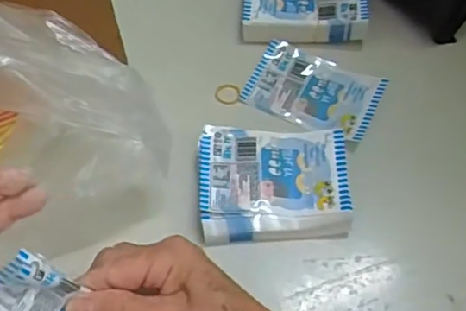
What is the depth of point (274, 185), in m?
0.406
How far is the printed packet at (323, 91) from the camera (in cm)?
47.0
